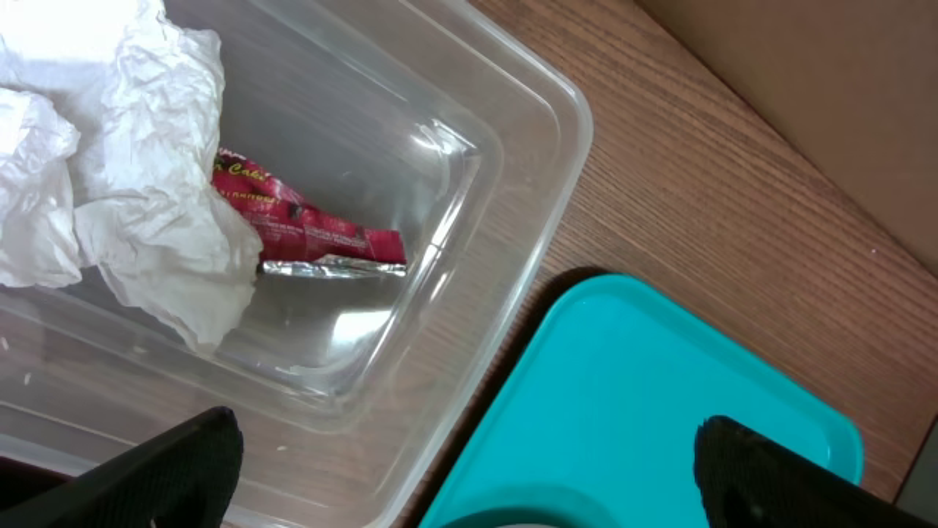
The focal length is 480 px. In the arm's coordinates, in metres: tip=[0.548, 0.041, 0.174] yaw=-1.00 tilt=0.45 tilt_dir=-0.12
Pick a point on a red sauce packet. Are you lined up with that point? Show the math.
Red sauce packet: at (315, 233)
Where the gripper would land: (374, 291)
Error right in the picture: about -0.030 m
Error up in the picture: about 0.033 m
Picture right, in the arm's axes = (cos(yaw), sin(yaw)) = (cos(-1.00), sin(-1.00)) = (0.540, -0.841)
Picture up, in the arm's axes = (-sin(yaw), cos(yaw)) = (0.841, 0.540)
Move = error right * picture right + error up * picture up = -0.030 * (0.540, -0.841) + 0.033 * (0.841, 0.540) = (0.012, 0.043) m
New position = tip + move = (0.548, 0.041) + (0.012, 0.043) = (0.560, 0.084) m
Length of the move = sqrt(0.012^2 + 0.043^2) = 0.045 m
Lined up (within 0.02 m)? 0.045 >= 0.02, so no
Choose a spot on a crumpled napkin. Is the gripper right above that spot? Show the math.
Crumpled napkin: at (132, 163)
Where the gripper would land: (374, 291)
Error right in the picture: about -0.100 m
Error up in the picture: about 0.063 m
Picture right, in the arm's axes = (cos(yaw), sin(yaw)) = (cos(-1.00), sin(-1.00)) = (0.540, -0.841)
Picture up, in the arm's axes = (-sin(yaw), cos(yaw)) = (0.841, 0.540)
Move = error right * picture right + error up * picture up = -0.100 * (0.540, -0.841) + 0.063 * (0.841, 0.540) = (-0.001, 0.118) m
New position = tip + move = (0.548, 0.041) + (-0.001, 0.118) = (0.547, 0.159) m
Length of the move = sqrt((-0.001)^2 + 0.118^2) = 0.118 m
Lined up (within 0.02 m)? 0.118 >= 0.02, so no
